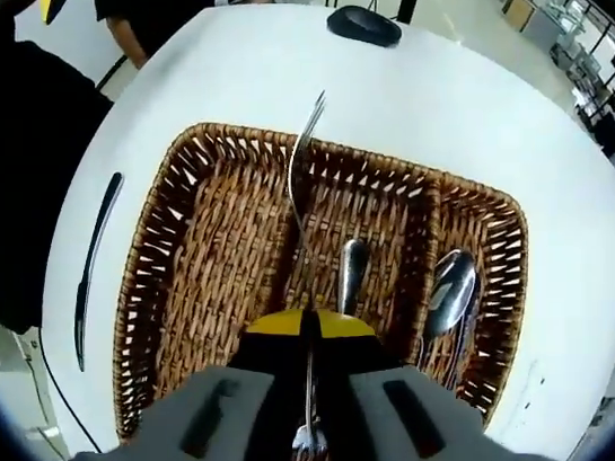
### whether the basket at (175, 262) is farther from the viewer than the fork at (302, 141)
Yep

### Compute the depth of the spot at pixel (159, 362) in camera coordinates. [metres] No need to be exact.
0.14 metres

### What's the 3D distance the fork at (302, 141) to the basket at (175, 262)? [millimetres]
126 millimetres

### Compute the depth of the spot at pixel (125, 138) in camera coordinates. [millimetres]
195 millimetres

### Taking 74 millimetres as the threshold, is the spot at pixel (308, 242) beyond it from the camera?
Yep

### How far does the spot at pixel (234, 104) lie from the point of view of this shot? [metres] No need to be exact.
0.20 metres

